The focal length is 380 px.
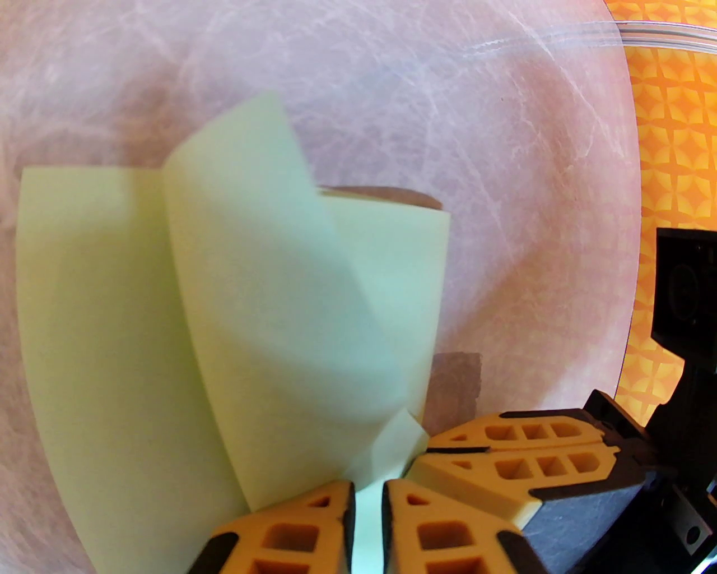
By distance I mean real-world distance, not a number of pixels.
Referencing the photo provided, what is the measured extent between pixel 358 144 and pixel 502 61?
8.2cm

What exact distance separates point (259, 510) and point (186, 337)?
0.041 meters

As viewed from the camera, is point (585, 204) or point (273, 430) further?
point (585, 204)

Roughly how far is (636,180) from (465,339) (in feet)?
1.341

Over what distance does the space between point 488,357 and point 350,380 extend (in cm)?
5.8

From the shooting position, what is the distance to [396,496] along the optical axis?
0.077m

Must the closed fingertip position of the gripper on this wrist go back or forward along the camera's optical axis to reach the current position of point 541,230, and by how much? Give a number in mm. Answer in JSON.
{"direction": "forward", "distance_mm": 51}

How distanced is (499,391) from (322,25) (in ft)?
0.456

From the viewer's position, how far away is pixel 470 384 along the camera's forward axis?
12.3cm

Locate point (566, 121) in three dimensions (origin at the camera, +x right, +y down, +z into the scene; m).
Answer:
(0.107, -0.091, 0.152)

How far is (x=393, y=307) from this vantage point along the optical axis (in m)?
0.103

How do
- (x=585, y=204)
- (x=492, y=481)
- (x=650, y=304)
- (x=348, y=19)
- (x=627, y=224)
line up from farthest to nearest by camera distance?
(x=650, y=304)
(x=627, y=224)
(x=585, y=204)
(x=492, y=481)
(x=348, y=19)

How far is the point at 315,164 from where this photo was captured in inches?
2.74

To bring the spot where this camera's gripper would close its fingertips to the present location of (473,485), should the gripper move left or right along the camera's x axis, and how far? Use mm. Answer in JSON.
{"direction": "right", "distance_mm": 36}

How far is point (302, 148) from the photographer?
67mm

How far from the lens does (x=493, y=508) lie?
3.17 inches

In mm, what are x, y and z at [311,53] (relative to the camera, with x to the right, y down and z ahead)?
(-9, -50, 63)

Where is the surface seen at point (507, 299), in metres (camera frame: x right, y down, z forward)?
(0.055, 0.000, 0.129)

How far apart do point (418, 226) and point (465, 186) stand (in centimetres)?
2.1

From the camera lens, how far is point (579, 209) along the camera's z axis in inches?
6.93

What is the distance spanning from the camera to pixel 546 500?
0.076 meters

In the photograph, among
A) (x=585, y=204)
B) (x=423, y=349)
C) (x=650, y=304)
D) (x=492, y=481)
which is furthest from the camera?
(x=650, y=304)

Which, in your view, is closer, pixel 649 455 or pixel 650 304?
pixel 649 455

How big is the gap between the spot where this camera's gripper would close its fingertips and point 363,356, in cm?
3.3

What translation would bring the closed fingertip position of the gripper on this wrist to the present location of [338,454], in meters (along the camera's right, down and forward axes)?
(0.000, -0.003, 0.007)

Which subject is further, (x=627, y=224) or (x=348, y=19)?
(x=627, y=224)

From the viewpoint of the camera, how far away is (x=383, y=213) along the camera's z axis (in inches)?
3.44
